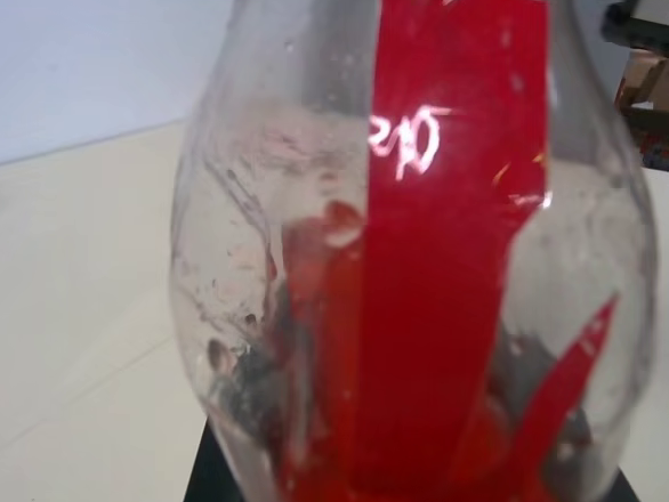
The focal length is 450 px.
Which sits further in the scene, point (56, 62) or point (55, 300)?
point (56, 62)

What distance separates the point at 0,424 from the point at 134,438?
0.073 meters

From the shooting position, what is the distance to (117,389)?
0.253 metres

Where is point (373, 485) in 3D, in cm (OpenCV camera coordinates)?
(0.5, 2.7, 5.2)

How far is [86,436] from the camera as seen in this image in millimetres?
227

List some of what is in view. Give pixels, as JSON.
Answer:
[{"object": "shiny red label", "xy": [452, 219]}]

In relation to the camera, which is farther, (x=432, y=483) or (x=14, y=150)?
(x=14, y=150)

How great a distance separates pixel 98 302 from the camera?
1.043 feet

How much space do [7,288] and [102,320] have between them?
0.092m

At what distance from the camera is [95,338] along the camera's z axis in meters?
0.288

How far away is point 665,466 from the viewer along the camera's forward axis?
21.7cm

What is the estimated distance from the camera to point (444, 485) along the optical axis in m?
0.051

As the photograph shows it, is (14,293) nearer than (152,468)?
No

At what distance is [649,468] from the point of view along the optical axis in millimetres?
216

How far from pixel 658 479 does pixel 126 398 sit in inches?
10.77

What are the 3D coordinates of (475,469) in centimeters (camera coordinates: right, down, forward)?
(1.6, 2.6, 5.2)

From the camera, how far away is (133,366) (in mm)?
268

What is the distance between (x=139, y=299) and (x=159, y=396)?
9.6cm
